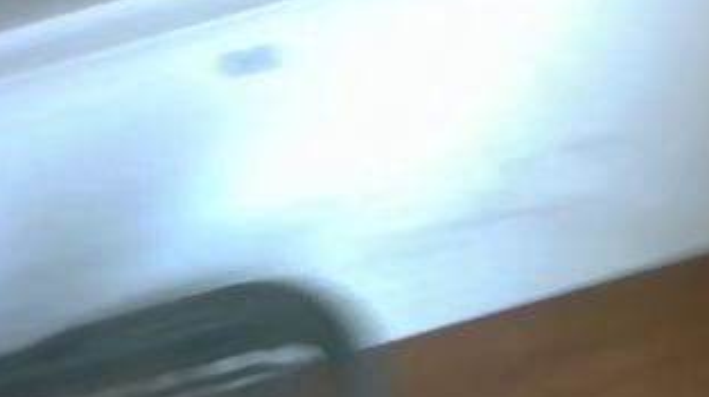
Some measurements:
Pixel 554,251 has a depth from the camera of 627 millimeters.
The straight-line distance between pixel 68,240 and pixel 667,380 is 481 millimeters.
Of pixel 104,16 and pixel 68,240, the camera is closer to pixel 104,16.
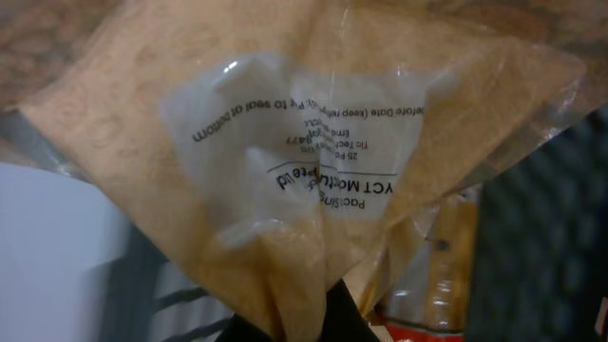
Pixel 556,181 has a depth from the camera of 265 millimeters.
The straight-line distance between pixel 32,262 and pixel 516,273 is 413 millimeters.
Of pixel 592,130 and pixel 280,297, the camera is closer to pixel 280,297.
